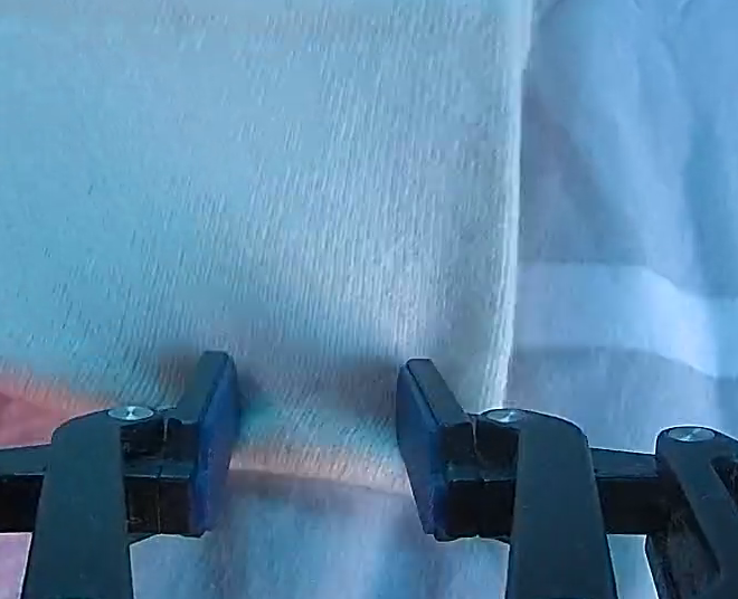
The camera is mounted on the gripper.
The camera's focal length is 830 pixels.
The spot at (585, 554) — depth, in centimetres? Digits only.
7.1
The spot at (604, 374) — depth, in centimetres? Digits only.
17.0
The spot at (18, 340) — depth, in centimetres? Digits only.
15.7
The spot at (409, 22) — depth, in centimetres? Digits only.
21.2
